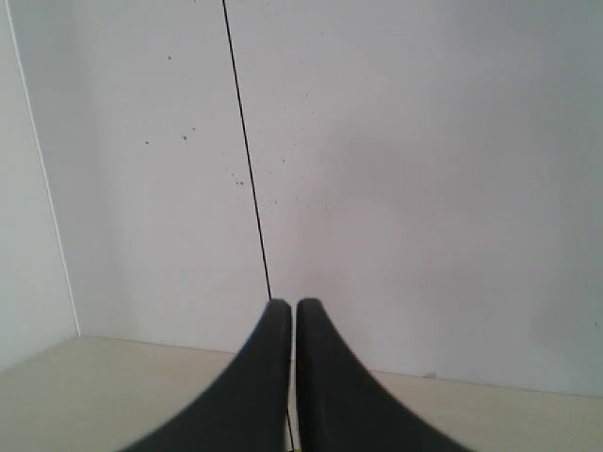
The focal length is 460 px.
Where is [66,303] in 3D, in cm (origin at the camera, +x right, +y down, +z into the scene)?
(-51.7, 21.4, 103.8)

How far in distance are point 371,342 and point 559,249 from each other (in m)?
0.30

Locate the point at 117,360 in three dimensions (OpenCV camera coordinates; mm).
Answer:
(-359, 301, 919)

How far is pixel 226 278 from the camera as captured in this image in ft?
2.71

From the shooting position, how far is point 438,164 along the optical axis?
23.81 inches

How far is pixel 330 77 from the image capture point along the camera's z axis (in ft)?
2.11

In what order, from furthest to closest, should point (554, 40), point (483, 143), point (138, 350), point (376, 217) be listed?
1. point (138, 350)
2. point (376, 217)
3. point (483, 143)
4. point (554, 40)

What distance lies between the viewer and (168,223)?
85.8 centimetres

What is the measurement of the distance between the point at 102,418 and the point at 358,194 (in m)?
0.52

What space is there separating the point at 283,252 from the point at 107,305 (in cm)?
47.5

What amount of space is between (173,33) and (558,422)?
763mm

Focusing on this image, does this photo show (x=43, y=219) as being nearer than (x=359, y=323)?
No

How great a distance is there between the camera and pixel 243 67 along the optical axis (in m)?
0.70

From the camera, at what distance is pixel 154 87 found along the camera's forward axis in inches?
31.17

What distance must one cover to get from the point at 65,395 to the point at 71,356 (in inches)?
7.24

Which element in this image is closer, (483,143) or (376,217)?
(483,143)

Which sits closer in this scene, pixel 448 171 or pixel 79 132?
pixel 448 171

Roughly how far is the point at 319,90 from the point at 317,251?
0.800 feet

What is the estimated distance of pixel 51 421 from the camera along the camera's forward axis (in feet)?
2.40

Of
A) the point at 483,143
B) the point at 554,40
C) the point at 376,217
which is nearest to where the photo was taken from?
the point at 554,40

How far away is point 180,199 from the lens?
828 millimetres

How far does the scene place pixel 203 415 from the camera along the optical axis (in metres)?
0.07

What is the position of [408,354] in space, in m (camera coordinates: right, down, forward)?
(0.162, 0.221, 0.699)
